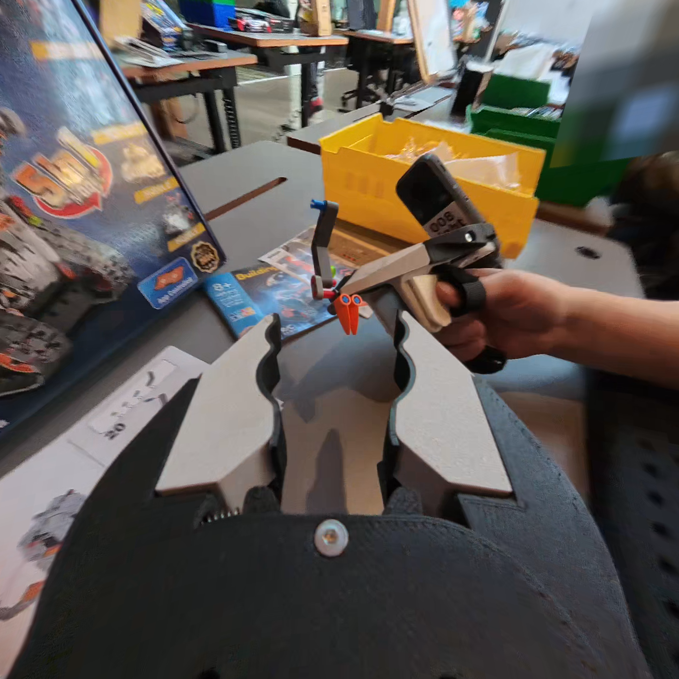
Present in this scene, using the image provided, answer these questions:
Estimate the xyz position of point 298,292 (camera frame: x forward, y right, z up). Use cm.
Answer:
(33.0, -4.8, 5.4)

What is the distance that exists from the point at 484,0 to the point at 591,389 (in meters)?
7.136

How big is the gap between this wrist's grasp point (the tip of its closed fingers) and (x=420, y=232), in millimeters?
310

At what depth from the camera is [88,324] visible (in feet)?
0.718

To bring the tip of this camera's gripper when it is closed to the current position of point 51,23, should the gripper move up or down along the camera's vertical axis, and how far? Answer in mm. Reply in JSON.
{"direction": "up", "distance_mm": 194}

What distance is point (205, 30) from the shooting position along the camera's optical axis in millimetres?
1711

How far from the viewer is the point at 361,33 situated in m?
3.045

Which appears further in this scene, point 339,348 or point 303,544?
point 339,348

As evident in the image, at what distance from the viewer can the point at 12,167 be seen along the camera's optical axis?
0.585 ft

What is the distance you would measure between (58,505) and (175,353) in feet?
0.417

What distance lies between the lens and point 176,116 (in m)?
2.621

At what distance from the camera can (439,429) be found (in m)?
0.074

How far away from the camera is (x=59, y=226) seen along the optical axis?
199mm

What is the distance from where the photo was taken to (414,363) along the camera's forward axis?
0.319 ft

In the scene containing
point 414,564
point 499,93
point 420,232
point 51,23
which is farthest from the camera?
point 499,93

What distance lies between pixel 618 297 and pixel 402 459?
27.4 cm

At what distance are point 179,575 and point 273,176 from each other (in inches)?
24.25

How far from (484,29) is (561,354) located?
6.971 m

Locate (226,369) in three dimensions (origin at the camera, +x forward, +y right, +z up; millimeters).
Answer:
(95, -38, -10)

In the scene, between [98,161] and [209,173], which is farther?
[209,173]

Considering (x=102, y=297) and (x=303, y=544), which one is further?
(x=102, y=297)

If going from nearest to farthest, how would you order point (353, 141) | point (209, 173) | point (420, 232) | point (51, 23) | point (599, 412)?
point (51, 23)
point (599, 412)
point (420, 232)
point (353, 141)
point (209, 173)

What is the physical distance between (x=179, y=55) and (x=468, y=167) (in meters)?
1.939

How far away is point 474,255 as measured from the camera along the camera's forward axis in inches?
8.67

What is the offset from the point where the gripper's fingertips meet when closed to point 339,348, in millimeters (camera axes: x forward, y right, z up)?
(132, 0, -24)

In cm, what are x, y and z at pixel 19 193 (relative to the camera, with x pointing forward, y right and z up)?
(18.2, -20.4, 9.3)

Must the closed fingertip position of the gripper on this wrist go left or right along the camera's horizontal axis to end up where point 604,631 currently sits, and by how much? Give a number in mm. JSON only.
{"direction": "right", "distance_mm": 40}
